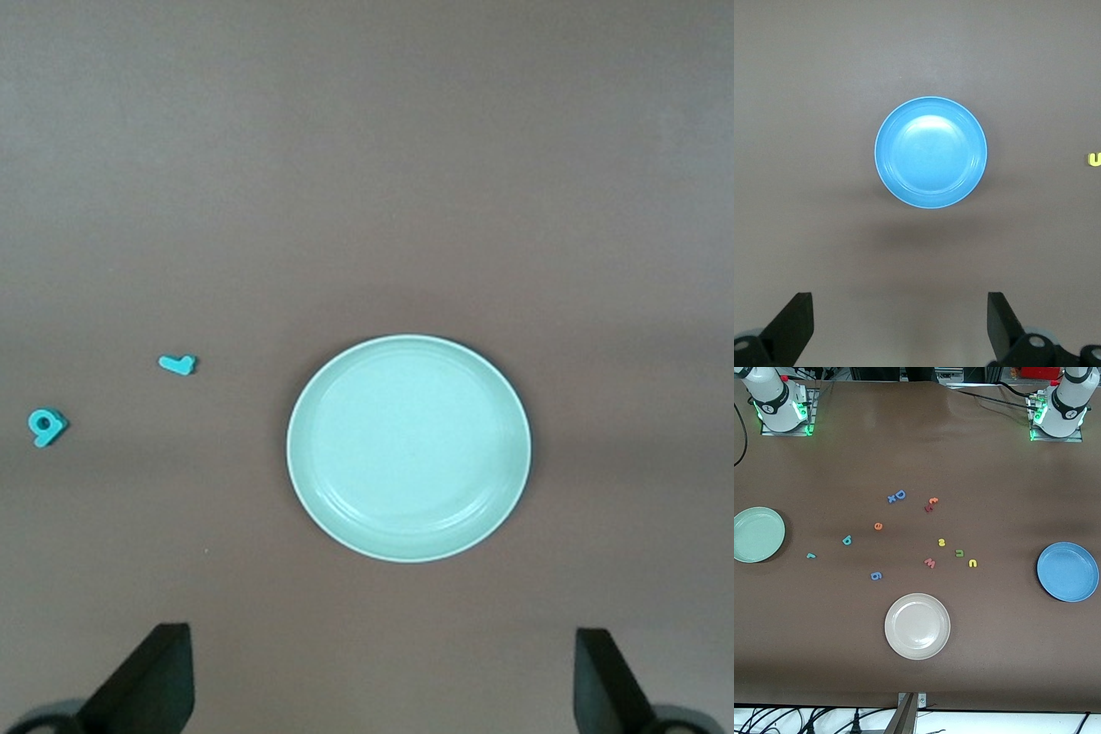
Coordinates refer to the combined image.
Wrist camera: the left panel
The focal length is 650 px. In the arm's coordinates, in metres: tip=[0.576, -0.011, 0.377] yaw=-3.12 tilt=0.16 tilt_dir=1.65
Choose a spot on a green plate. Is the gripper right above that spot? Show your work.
Green plate: pixel (407, 447)
Going straight down, the gripper lands at: (409, 354)
Gap right in the picture ≈ -0.004 m
Gap up in the picture ≈ -0.081 m
Picture right, in the arm's axes = (cos(yaw), sin(yaw)) = (cos(-3.12), sin(-3.12)) = (-1.000, -0.022)
Picture up, in the arm's axes = (-sin(yaw), cos(yaw)) = (0.022, -1.000)
Move = gap right × picture right + gap up × picture up = -0.004 × (-1.000, -0.022) + (-0.081) × (0.022, -1.000) = (0.002, 0.081) m
Goal = tip + move = (0.576, -0.011) + (0.002, 0.081) = (0.578, 0.070) m
Length of the move = √(0.002² + 0.081²) = 0.081 m
Lined up (within 0.02 m)? 0.081 ≥ 0.02, so no
